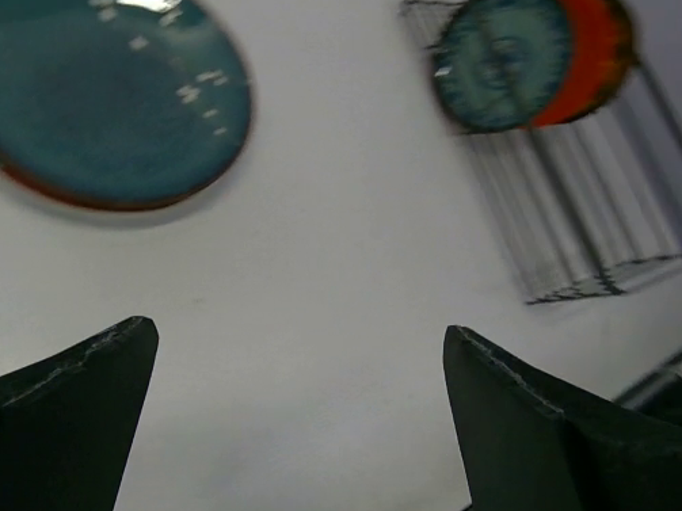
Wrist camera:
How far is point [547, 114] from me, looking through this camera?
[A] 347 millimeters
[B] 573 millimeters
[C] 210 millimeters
B
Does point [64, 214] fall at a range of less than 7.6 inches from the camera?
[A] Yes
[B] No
B
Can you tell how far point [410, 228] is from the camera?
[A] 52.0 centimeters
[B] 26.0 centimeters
A
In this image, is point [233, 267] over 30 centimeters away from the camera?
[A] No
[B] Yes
B
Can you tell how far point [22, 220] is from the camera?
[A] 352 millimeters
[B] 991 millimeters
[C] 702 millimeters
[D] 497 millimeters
A
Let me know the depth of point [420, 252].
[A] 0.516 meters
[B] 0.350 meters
A
